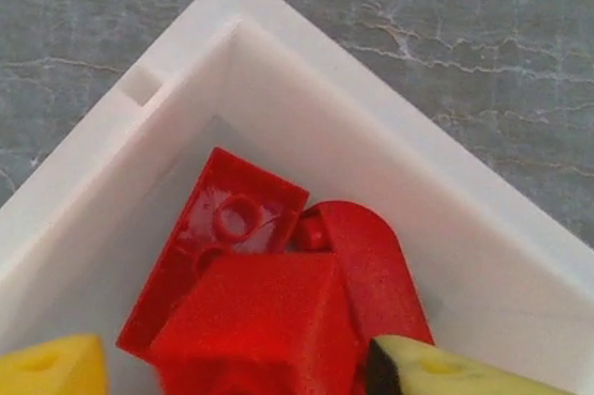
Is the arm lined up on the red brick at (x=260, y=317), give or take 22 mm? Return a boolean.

True

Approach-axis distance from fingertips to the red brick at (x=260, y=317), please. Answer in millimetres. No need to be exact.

22

